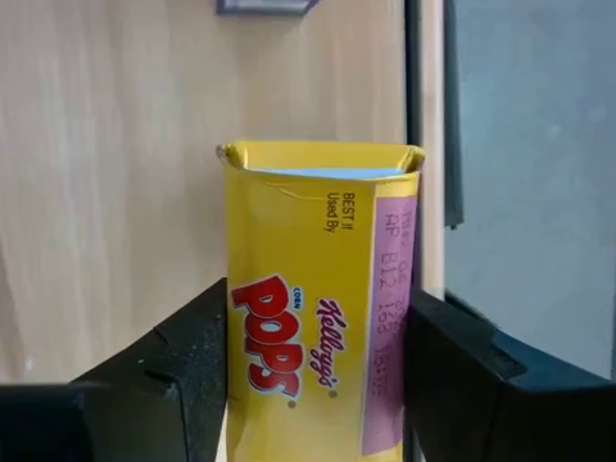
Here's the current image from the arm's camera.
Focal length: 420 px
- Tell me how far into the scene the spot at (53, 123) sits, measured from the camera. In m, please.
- 0.177m, roughly.
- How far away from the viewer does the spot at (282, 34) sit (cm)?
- Somewhere near 19.1cm.
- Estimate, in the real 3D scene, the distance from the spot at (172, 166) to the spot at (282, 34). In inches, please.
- That's roughly 3.1in.
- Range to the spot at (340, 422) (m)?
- Estimated at 0.085m.
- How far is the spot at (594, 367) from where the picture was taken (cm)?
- Around 140.4cm.
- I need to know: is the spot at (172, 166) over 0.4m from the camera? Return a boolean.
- False
